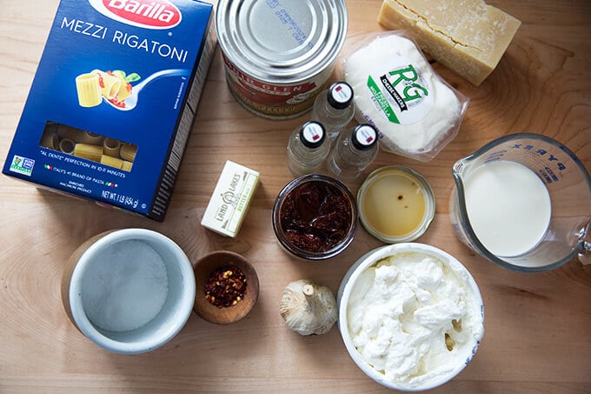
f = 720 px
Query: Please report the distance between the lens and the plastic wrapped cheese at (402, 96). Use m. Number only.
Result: 0.646
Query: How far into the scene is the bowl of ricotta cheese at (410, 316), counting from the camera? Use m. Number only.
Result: 0.607
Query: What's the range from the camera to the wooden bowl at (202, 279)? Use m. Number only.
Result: 0.639
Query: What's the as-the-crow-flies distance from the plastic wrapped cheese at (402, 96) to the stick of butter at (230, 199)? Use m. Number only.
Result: 0.180
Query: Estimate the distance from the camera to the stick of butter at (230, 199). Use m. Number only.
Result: 0.629
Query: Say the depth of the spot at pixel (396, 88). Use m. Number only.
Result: 0.647
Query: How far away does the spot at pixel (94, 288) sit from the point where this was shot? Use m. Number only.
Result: 0.600
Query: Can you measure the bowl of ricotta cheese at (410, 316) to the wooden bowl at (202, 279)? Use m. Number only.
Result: 0.185
